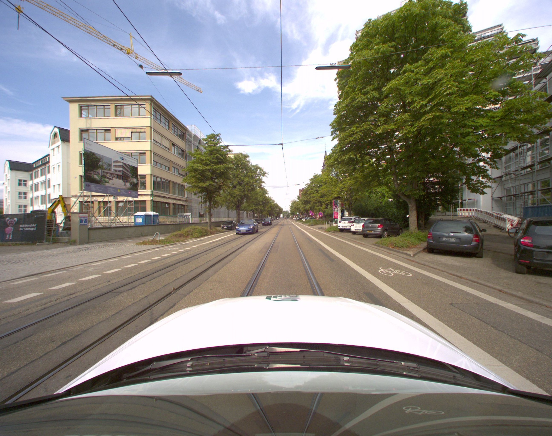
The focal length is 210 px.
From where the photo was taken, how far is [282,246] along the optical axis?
10946 mm

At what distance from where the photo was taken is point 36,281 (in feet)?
18.1

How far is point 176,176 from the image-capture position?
41.2 m

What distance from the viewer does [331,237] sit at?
16308 mm

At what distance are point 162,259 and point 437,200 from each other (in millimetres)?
19894

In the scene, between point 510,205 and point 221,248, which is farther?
point 510,205

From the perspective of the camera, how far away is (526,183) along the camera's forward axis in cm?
1787

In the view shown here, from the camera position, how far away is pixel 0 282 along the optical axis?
563 centimetres

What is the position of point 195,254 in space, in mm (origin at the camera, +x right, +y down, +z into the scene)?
(-3708, 1646, 9049)

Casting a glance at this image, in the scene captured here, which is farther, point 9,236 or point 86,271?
point 9,236

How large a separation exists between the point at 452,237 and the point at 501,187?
21505 millimetres

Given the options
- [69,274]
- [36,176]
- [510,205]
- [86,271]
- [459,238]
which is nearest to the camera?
[69,274]

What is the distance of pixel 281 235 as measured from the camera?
1850 cm

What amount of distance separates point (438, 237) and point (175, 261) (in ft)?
32.8

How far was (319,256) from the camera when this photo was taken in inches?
318

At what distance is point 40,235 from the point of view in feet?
42.3

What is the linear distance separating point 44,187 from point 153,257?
81.6 m

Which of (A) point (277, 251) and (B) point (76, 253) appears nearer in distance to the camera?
(A) point (277, 251)

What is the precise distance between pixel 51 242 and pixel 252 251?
13.3 metres

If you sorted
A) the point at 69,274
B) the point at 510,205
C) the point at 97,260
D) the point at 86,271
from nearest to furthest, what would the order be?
the point at 69,274 → the point at 86,271 → the point at 97,260 → the point at 510,205

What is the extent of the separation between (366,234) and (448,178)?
24.1 feet

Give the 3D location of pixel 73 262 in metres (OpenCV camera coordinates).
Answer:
(-8.30, 1.82, 8.29)

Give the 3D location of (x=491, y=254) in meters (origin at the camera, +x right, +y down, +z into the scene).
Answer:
(8.53, 1.52, 8.32)
